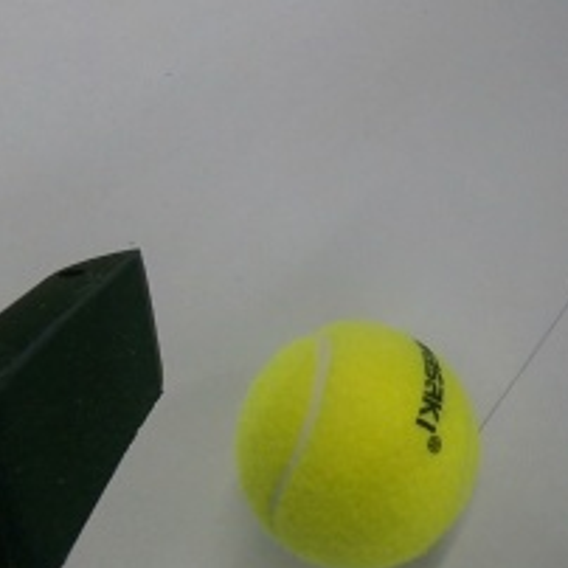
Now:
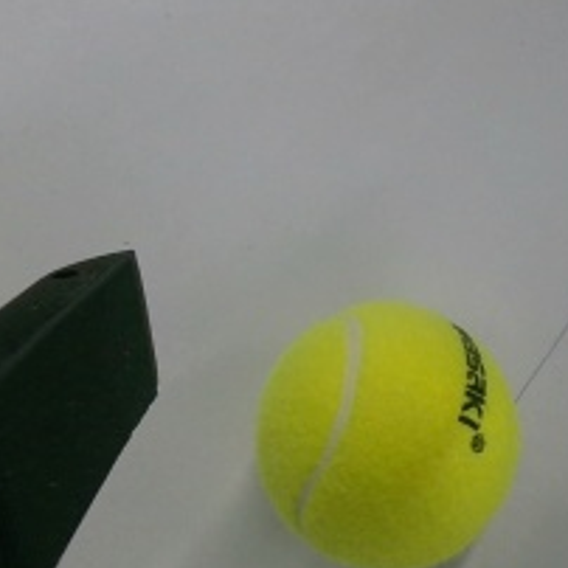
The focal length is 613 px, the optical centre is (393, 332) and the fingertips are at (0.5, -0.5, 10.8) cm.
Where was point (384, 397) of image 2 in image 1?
[347, 401]
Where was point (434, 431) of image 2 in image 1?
[393, 432]
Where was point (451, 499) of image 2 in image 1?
[410, 495]
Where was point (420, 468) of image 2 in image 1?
[380, 465]
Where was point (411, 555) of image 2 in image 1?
[376, 550]
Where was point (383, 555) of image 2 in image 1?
[349, 549]
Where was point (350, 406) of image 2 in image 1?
[316, 410]
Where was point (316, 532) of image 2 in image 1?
[286, 528]
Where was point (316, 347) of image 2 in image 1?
[289, 359]
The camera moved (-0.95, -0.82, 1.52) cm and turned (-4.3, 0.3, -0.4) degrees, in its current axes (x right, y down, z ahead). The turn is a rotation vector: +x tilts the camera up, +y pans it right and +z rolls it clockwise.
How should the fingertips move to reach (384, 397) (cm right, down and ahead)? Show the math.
Match in image 1: (347, 401)
Lens distortion: small
With the camera's turn undone = (347, 401) rotated by (4.3, -0.3, 0.4) degrees = (344, 354)
Parallax in y = 354 - 397 = -43 px
Pixels from centre = 354 - 332 = 22 px
Depth = (focal length * move down - pixels from centre * move ahead) / parallax = (613 * (-0.82) - 22 * 1.52) / (-43) = (-502.66 - 33.44) / (-43) = -536.1 / (-43) = 12.5 cm
Right of the camera = (x - centre x) * depth / focal length = (384 - 393) * 12.5 / 613 = -0.2 cm
Down from the camera = (y - centre y) * depth / focal length = (397 - 332) * 12.5 / 613 = 1.3 cm
Offset = (right, down, depth) - fingertips = (-0.2, 1.3, 12.5) - (0.5, -0.5, 10.8) = (-0.7, 1.8, 1.7) cm
Between the fingers? no
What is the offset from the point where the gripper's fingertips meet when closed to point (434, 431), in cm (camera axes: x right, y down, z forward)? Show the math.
Match in image 1: (393, 432)
Lens distortion: small
With the camera's turn undone = (393, 432) rotated by (4.3, -0.3, 0.4) degrees = (389, 385)
Parallax in y = 385 - 431 = -46 px
Pixels from centre = 385 - 332 = 53 px
Depth = (focal length * move down - pixels from centre * move ahead) / parallax = (613 * (-0.82) - 53 * 1.52) / (-46) = (-502.66 - 80.56) / (-46) = -583.22 / (-46) = 12.7 cm
Right of the camera = (x - centre x) * depth / focal length = (434 - 393) * 12.7 / 613 = 0.8 cm
Down from the camera = (y - centre y) * depth / focal length = (431 - 332) * 12.7 / 613 = 2.1 cm
Offset = (right, down, depth) - fingertips = (0.8, 2.1, 12.7) - (0.5, -0.5, 10.8) = (0.3, 2.6, 1.9) cm
Between the fingers? no
